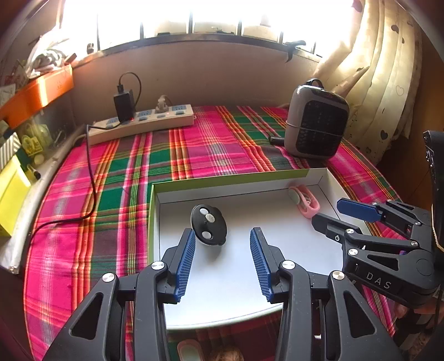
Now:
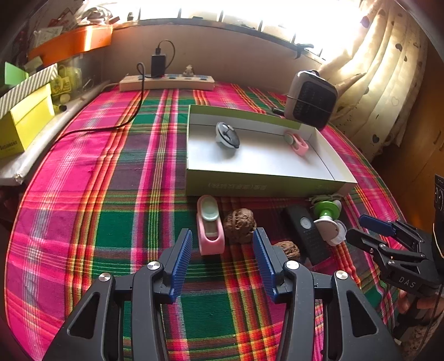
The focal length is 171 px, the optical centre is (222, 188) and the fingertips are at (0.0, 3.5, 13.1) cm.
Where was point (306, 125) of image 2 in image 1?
[315, 168]
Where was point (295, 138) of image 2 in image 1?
[301, 195]
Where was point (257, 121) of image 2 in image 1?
[249, 182]
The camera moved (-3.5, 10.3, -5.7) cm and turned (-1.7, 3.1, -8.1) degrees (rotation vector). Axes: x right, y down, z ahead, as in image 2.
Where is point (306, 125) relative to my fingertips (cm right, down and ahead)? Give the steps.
Match in image 1: (315, 168)
Lens distortion: too large to triangulate
Depth by eye ≈ 27.9 cm
Right of the camera ≈ 15.9 cm
Down from the camera ≈ -11.8 cm
From the fingertips = (right, down, depth) − fingertips = (15.9, -11.8, 27.9) − (0.0, 3.5, 13.1) = (15.9, -15.3, 14.8) cm
Would closing now pinch that exact spot? no
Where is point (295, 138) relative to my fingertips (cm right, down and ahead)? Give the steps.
Match in image 1: (301, 195)
Lens distortion: too large to triangulate
Depth by eye ≈ 26.4 cm
Right of the camera ≈ 12.4 cm
Down from the camera ≈ -8.6 cm
From the fingertips = (right, down, depth) − fingertips = (12.4, -8.6, 26.4) − (0.0, 3.5, 13.1) = (12.4, -12.1, 13.3) cm
Would closing now pinch that exact spot? no
